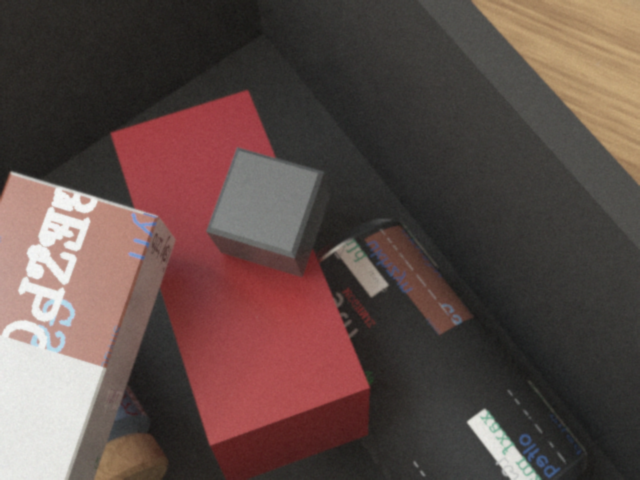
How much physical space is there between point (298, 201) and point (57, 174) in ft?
0.660

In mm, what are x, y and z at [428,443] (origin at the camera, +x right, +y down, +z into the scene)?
(39, 72, 346)

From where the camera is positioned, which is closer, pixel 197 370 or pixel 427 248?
pixel 197 370

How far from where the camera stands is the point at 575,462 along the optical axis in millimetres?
347

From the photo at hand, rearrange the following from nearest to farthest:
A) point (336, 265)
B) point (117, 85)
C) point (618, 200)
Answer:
point (618, 200), point (336, 265), point (117, 85)

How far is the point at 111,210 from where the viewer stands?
0.906ft

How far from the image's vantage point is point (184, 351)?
305 mm

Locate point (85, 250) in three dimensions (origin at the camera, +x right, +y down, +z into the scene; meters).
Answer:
(-0.066, 0.003, 0.274)

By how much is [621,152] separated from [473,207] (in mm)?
127

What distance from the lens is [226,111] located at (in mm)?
348

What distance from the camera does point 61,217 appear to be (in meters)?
0.276

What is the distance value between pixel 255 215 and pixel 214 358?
0.156ft

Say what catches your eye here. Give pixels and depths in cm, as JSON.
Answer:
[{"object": "block", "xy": [239, 310], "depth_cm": 31.1}]

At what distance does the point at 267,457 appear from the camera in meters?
0.322

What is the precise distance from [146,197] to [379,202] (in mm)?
141

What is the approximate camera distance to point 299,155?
453 millimetres

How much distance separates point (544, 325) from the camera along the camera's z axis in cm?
36.7

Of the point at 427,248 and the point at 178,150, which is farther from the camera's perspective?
the point at 427,248
